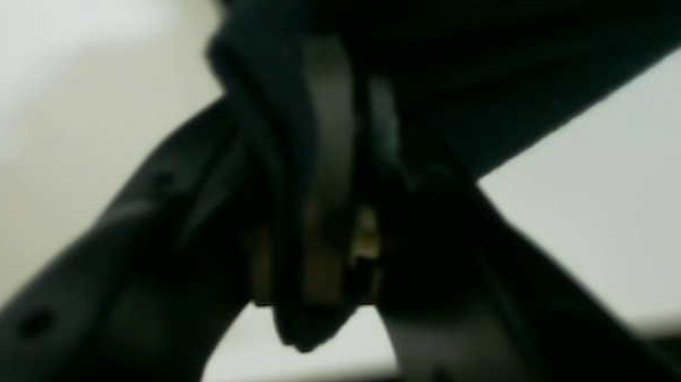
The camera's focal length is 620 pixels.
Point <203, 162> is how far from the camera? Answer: 3.5 inches
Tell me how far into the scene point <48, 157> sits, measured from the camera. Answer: 9.4 inches
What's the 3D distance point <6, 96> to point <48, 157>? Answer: 1.1 inches
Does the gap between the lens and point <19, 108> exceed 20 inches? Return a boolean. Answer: false
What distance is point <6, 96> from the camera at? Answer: 9.1 inches
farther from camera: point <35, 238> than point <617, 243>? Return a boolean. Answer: true
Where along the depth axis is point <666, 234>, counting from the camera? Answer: 6.8 inches
